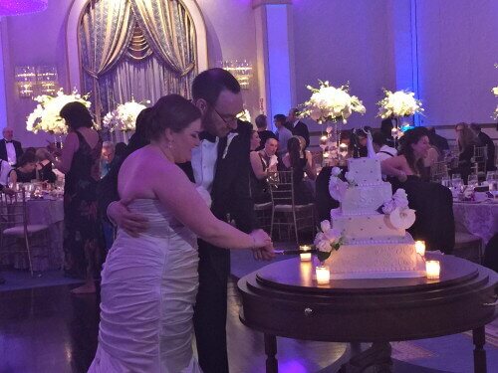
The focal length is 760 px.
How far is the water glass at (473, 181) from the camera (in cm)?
693.8
